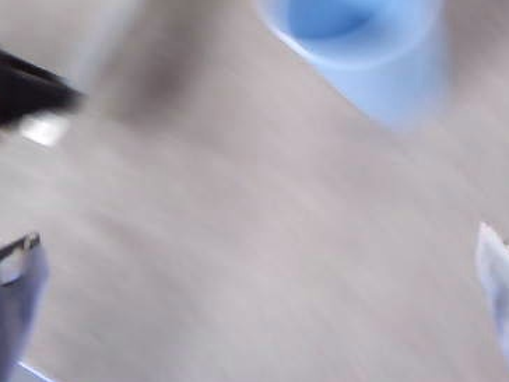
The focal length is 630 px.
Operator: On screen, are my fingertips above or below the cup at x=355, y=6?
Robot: below
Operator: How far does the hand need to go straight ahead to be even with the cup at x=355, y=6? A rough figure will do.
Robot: 27 cm
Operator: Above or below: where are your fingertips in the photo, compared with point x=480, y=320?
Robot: above
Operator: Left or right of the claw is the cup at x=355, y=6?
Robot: right
